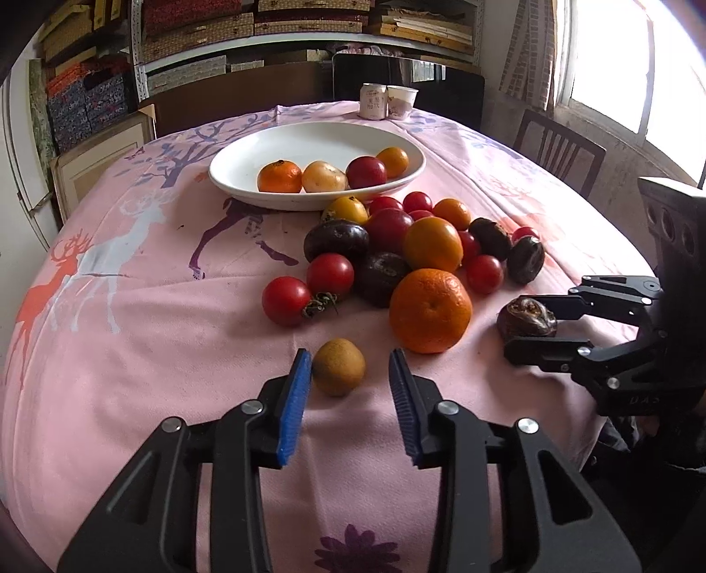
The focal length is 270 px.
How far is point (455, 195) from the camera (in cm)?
29.4
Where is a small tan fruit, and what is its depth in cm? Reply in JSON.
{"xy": [339, 362], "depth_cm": 12.1}
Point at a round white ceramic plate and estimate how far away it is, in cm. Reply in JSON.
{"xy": [334, 142], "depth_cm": 37.0}
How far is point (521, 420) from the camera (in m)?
0.064
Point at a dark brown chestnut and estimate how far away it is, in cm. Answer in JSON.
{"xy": [523, 317], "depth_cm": 14.0}
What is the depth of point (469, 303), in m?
0.138
